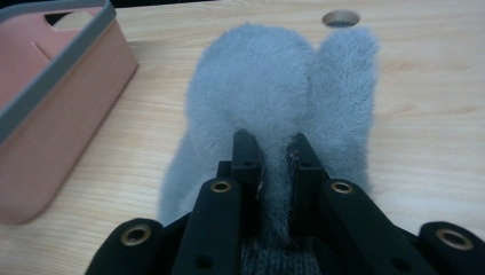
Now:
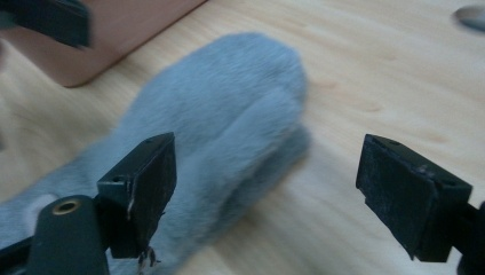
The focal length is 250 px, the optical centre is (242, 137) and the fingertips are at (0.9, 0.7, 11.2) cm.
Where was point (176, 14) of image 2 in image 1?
[109, 101]
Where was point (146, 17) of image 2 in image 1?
[85, 116]
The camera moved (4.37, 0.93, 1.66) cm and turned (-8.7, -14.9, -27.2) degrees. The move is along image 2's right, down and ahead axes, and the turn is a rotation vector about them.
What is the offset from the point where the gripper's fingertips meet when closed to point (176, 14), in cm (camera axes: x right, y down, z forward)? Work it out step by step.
Match in image 1: (109, 101)
Lens distortion: small
With the camera's turn undone = (109, 101) rotated by (8.7, 14.9, 27.2) degrees = (215, 26)
Disparity in x = 215 − 176 = 39 px
Pixels from centre = 215 − 242 = -27 px
Depth = (focal length × move right − pixels from centre × move ahead) / disparity = (250 × 4.37 − (-27) × 1.66) / 39 = (1092.5 − (-44.82)) / 39 = 1137.32 / 39 = 29.2 cm
Right of the camera = (x − centre x) × depth / focal length = (176 − 242) × 29.2 / 250 = -7.7 cm
Down from the camera = (y − centre y) × depth / focal length = (14 − 137) × 29.2 / 250 = -14.4 cm
Offset = (right, down, depth) − fingertips = (-7.7, -14.4, 29.2) − (0.9, 0.7, 11.2) = (-8.6, -15.1, 18.0) cm
Would closing now pinch that exact spot? no
